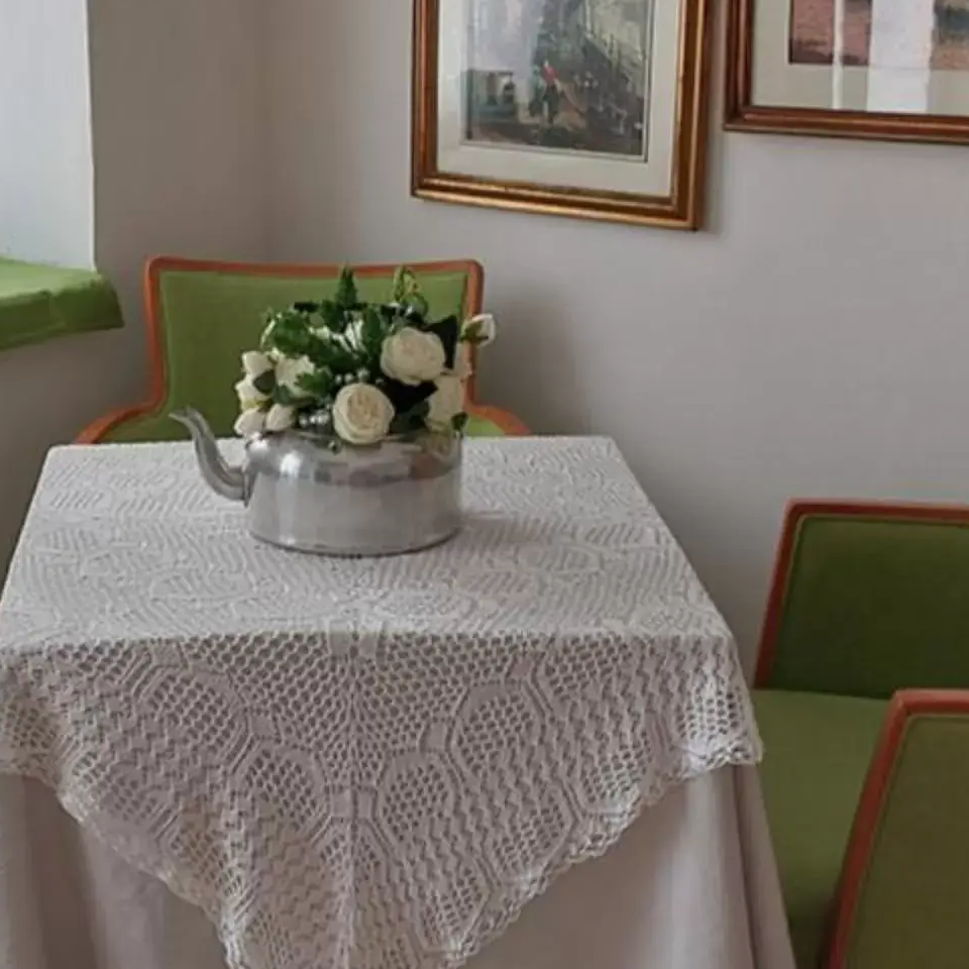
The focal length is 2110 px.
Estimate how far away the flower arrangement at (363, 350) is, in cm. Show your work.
Endpoints: (241, 361), (473, 361)
Physical size ≈ 24.1 cm
Size in pixels = 473 − 241 = 232 px
Distance from the camera = focal length × physical size ÷ size in pixels = 2110 × 24.1 ÷ 232 = 219.2 cm
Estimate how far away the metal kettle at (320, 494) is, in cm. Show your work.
Endpoints: (199, 474), (462, 496)
Physical size ≈ 27.5 cm
Size in pixels = √((462 − 199)² + (496 − 474)²) = 264 px
Distance from the camera = focal length × physical size ÷ size in pixels = 2110 × 27.5 ÷ 264 = 219.8 cm
